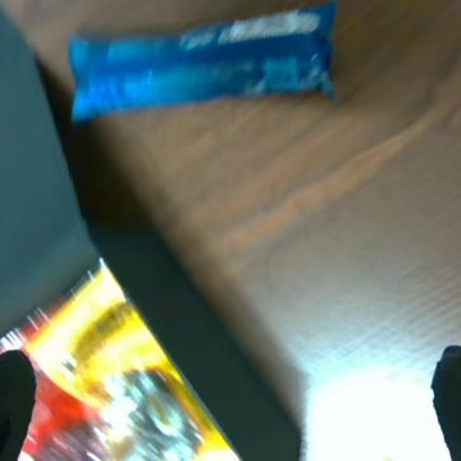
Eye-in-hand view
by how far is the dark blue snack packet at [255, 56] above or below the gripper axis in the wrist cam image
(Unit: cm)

6.2 cm up

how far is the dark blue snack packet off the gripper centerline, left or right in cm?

1.3 cm to the right

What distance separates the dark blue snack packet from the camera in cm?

~23.3 cm

